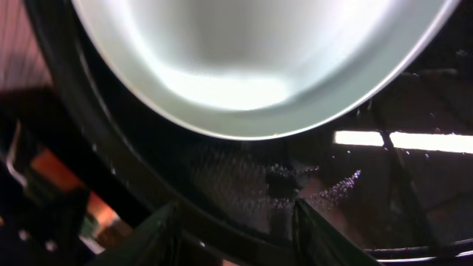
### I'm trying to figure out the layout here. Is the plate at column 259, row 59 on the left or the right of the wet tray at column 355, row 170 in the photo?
left

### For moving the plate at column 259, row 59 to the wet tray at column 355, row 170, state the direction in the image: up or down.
down

